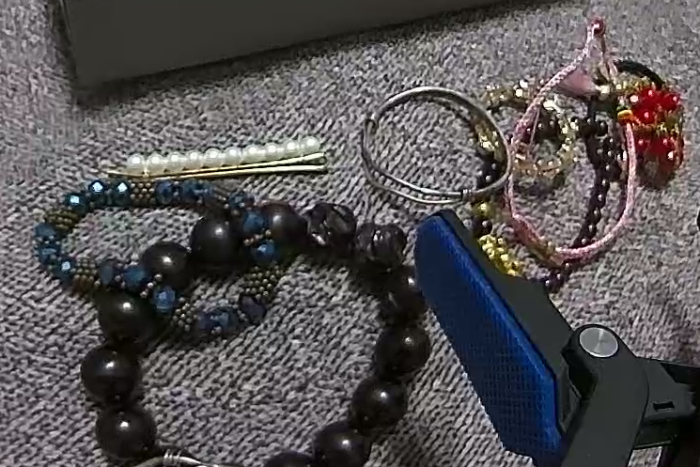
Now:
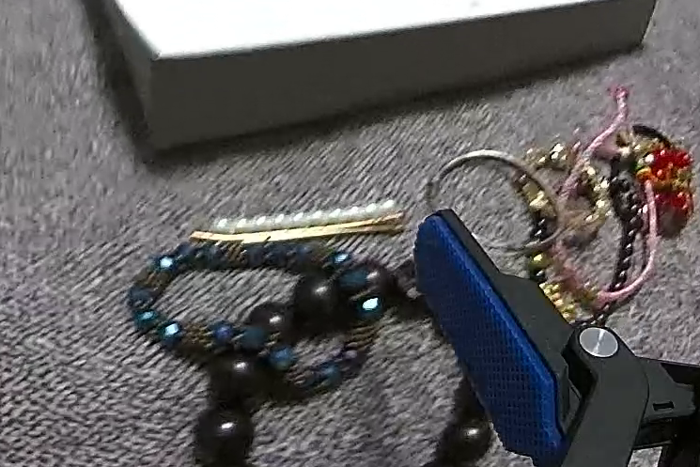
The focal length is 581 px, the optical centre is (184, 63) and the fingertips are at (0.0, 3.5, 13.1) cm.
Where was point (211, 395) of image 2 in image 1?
[102, 334]
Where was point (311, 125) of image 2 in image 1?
[249, 59]
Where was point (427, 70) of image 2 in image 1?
out of view
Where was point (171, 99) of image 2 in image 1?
[92, 36]
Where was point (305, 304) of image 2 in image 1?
[201, 246]
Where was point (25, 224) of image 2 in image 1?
out of view
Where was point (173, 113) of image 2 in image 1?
[96, 50]
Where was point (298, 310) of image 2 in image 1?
[194, 252]
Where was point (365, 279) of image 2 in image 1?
[267, 221]
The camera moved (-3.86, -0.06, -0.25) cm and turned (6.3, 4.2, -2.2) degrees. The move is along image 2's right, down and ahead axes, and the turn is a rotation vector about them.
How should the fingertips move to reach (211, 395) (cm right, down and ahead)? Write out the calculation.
Match in image 1: (102, 334)
Lens distortion: significant, but it mostly cancels in the depth
Corrected for the turn = (102, 334) rotated by (-6.3, -4.2, 2.2) degrees = (39, 416)
Shift in x = 39 - 211 = -172 px
Pixels from centre = 39 - 184 = -145 px
Depth = (focal length * move right - pixels from centre * move ahead) / shift = (581 * (-3.86) - (-145) * (-0.25)) / (-172) = (-2242.66 - 36.25) / (-172) = -2278.91 / (-172) = 13.2 cm
Right of the camera ~ 0.7 cm
Down from the camera ~ 8.5 cm
Offset = (right, down, depth) - fingertips = (0.7, 8.5, 13.2) - (0.0, 3.5, 13.1) = (0.7, 5.0, 0.1) cm
Is that point where the fingertips would close? no
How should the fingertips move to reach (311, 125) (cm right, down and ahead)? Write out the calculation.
Match in image 1: (249, 59)
Lens distortion: small
Corrected for the turn = (249, 59) rotated by (-6.3, -4.2, 2.2) degrees = (205, 125)
Shift in x = 205 - 311 = -106 px
Pixels from centre = 205 - 184 = 21 px
Depth = (focal length * move right - pixels from centre * move ahead) / shift = (581 * (-3.86) - 21 * (-0.25)) / (-106) = (-2242.66 - (-5.25)) / (-106) = -2237.41 / (-106) = 21.1 cm
Right of the camera = (x - centre x) * depth / focal length = (311 - 184) * 21.1 / 581 = 4.6 cm
Down from the camera = (y - centre y) * depth / focal length = (125 - 63) * 21.1 / 581 = 2.3 cm
Offset = (right, down, depth) - fingertips = (4.6, 2.3, 21.1) - (0.0, 3.5, 13.1) = (4.6, -1.2, 8.0) cm
Is that point where the fingertips would close? no
